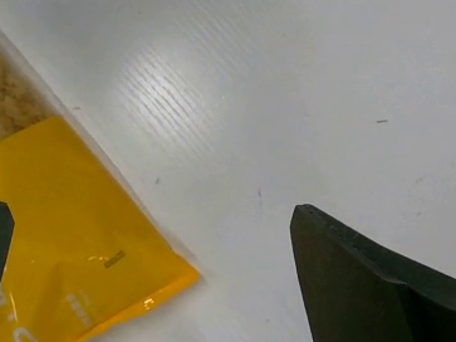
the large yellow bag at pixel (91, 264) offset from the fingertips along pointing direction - 6 cm
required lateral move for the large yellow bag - left
